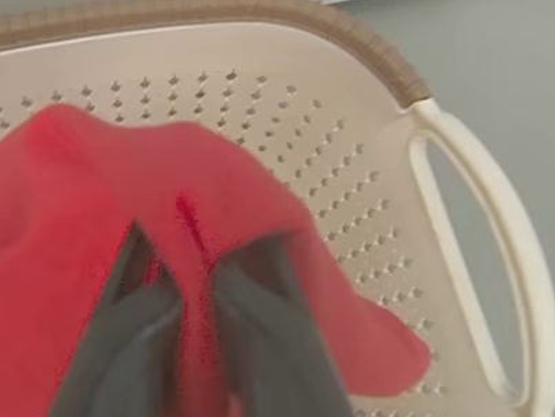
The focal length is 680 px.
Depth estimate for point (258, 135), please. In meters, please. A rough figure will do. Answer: 0.34 m.
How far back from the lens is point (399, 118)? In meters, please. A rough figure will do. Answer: 0.29 m.
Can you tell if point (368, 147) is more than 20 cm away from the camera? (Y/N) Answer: Y.
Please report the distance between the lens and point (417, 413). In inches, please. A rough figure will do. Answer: 13 in.
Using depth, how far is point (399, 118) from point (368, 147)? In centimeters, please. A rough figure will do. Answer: 3 cm.
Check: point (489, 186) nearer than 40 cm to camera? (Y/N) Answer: Y.
